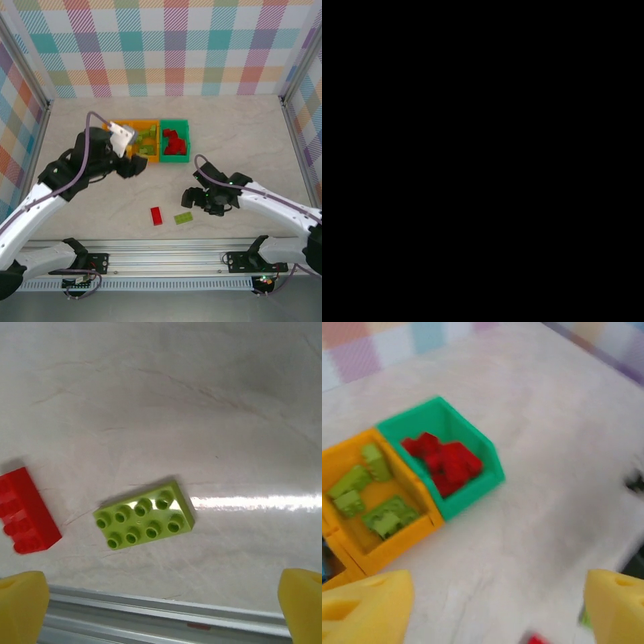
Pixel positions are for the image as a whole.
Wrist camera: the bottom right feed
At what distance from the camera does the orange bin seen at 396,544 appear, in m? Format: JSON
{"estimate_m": 0.355}

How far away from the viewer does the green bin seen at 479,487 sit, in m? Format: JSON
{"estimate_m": 0.406}

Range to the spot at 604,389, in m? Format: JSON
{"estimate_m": 0.607}

